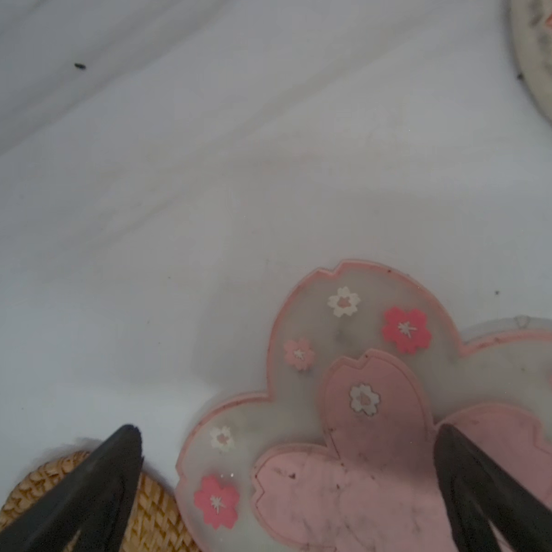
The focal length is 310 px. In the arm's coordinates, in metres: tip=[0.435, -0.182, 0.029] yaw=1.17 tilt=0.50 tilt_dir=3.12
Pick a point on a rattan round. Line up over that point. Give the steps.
Rattan round: at (157, 506)
Spot straight below the gripper: (296, 413)
Gap right in the picture ≈ -0.056 m
Gap up in the picture ≈ -0.038 m
Picture right, in the arm's axes = (cos(yaw), sin(yaw)) = (cos(1.17), sin(1.17)) = (0.390, 0.921)
Picture up, in the arm's axes = (-sin(yaw), cos(yaw)) = (-0.921, 0.390)
Move = gap right · picture right + gap up · picture up = -0.056 · (0.390, 0.921) + (-0.038) · (-0.921, 0.390) = (0.013, -0.066) m
Target = tip + move = (0.435, -0.182) + (0.013, -0.066) = (0.448, -0.248) m
Length of the move = √(0.013² + (-0.066)²) = 0.067 m
Lined up to begin with (within 0.02 m)? 0.067 ≥ 0.02, so no
